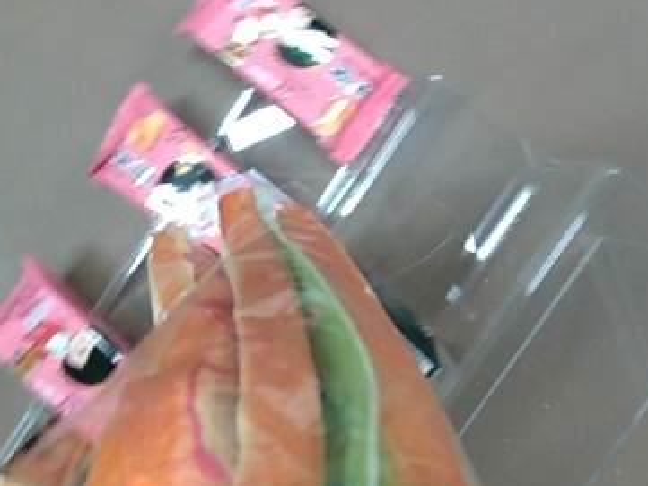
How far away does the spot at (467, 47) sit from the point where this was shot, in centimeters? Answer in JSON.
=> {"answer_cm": 43.2}
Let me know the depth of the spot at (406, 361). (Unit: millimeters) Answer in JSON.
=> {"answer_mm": 104}
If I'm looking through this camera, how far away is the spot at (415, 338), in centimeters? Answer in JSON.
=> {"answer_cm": 31.7}
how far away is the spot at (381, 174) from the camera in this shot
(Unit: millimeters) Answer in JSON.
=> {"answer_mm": 437}
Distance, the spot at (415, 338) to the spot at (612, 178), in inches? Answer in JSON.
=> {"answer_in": 8.0}
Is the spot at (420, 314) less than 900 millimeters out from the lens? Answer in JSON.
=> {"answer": true}
